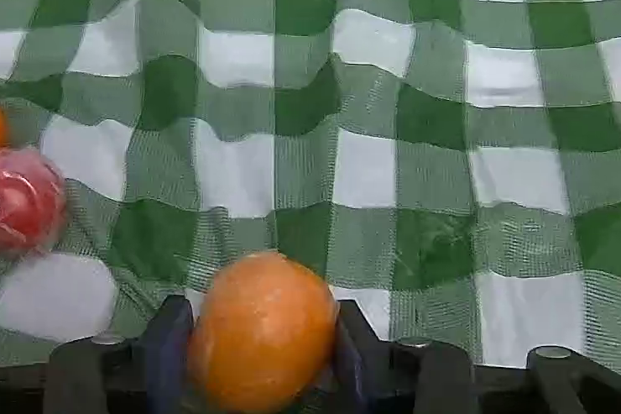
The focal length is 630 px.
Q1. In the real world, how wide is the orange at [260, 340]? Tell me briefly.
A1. The estimated width of the orange at [260, 340] is 2.8 cm.

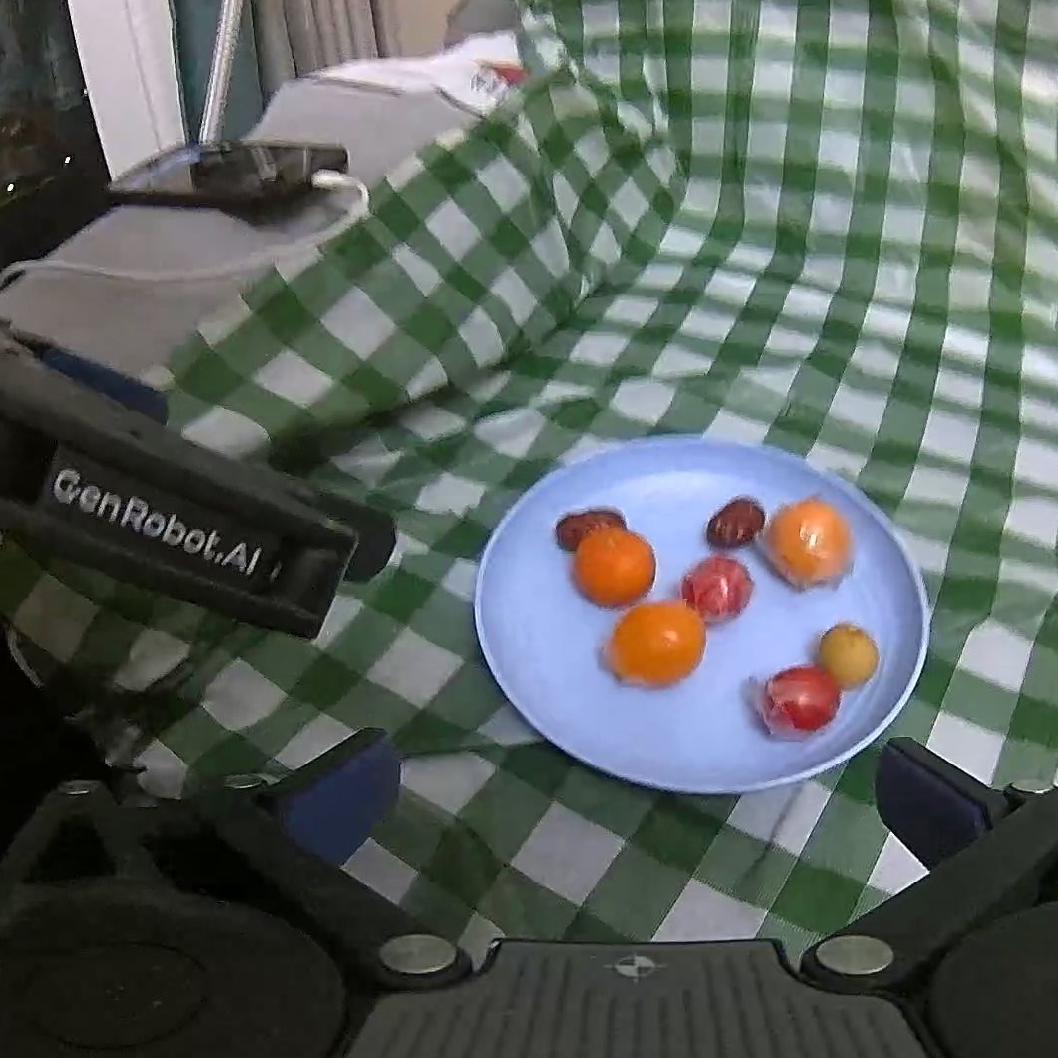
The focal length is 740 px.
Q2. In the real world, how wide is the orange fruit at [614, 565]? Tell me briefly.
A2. The estimated width of the orange fruit at [614, 565] is 3.7 cm.

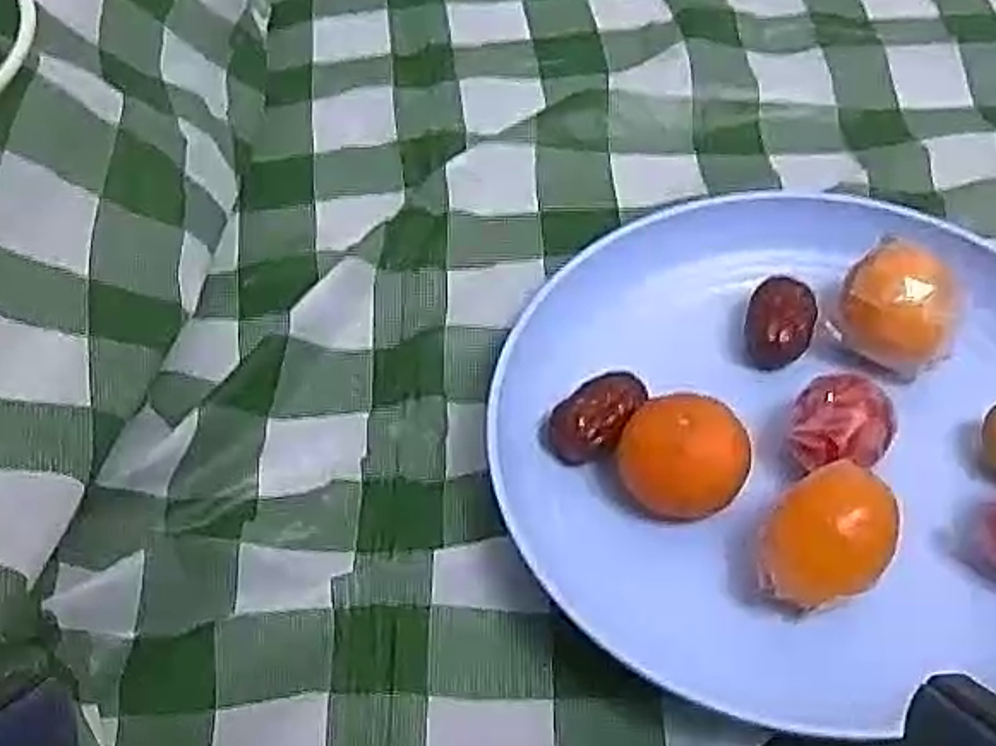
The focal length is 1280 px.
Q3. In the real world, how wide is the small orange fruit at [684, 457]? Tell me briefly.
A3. The estimated width of the small orange fruit at [684, 457] is 3.6 cm.

